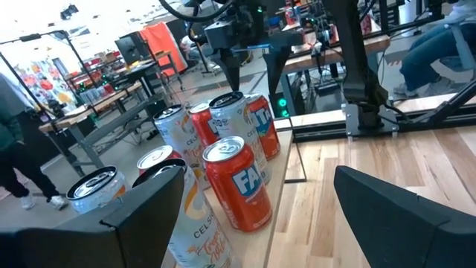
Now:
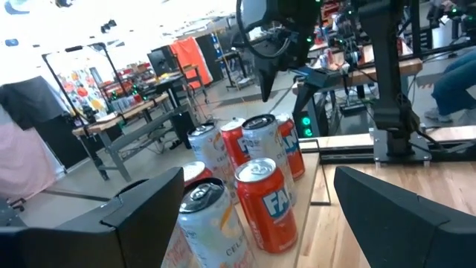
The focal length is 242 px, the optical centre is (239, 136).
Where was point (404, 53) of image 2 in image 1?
[373, 30]
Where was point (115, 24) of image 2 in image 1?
[77, 10]
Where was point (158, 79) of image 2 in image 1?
[129, 67]
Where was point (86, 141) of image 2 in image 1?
[56, 137]
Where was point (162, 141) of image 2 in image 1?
[139, 132]
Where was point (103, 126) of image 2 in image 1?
[73, 120]
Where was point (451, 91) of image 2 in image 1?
[417, 67]
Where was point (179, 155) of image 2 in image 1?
[158, 144]
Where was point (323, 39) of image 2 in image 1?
[296, 19]
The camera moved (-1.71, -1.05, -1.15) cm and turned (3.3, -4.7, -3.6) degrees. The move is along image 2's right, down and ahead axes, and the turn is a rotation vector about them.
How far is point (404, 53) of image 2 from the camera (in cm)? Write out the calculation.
Same point in image 1: (373, 30)
Lens distortion: small
Corrected for the turn = (373, 30) rotated by (-3.3, 4.7, 3.6) degrees = (403, 51)
Disparity in y = 51 - 53 = -2 px, too small to triangulate
Estimated depth: about 157.4 cm
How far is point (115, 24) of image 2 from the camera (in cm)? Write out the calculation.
Same point in image 1: (77, 10)
Lens distortion: small
Corrected for the turn = (77, 10) rotated by (-3.3, 4.7, 3.6) degrees = (115, 24)
Disparity in x = 115 - 115 = 0 px, too small to triangulate
Estimated depth: about 461.9 cm
